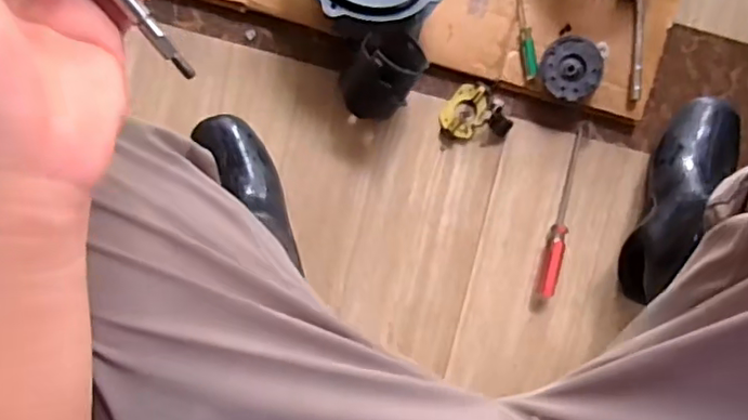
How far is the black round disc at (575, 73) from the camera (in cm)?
71.7
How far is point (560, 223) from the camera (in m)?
0.734
